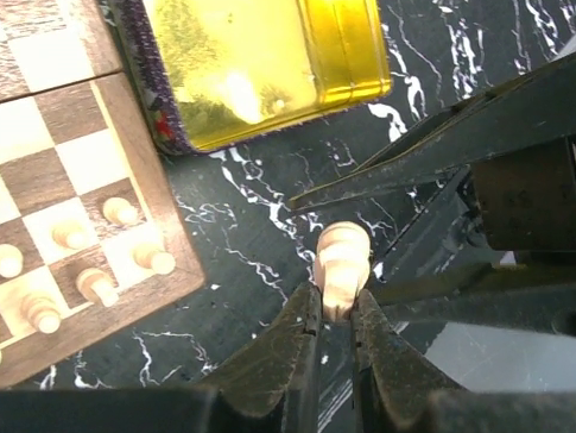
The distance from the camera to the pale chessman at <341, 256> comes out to 5.9 inches.
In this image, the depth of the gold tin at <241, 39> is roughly 14.7 inches.
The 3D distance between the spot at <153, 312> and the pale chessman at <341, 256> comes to 9.6 inches.
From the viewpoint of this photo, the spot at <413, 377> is 3.1 inches away.
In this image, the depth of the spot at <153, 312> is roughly 14.3 inches.
